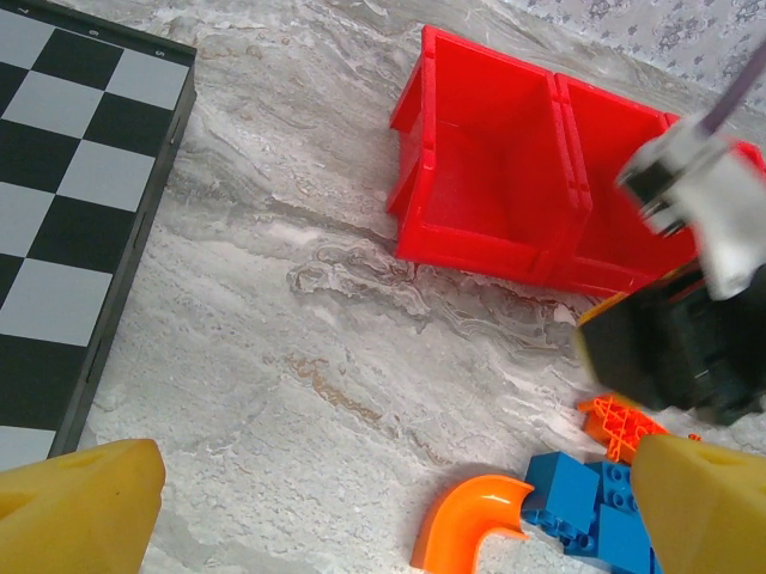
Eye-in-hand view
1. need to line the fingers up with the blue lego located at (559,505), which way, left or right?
right
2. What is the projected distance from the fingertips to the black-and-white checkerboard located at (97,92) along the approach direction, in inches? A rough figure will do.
9
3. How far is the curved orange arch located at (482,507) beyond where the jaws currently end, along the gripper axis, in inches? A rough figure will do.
5
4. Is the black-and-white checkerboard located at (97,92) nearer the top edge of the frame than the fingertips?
yes
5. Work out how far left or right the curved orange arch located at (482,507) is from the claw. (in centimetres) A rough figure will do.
right: 6
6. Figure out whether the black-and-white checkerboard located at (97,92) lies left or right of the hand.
left
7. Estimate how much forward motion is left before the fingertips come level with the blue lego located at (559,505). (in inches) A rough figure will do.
5
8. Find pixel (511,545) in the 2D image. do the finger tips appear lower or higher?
higher
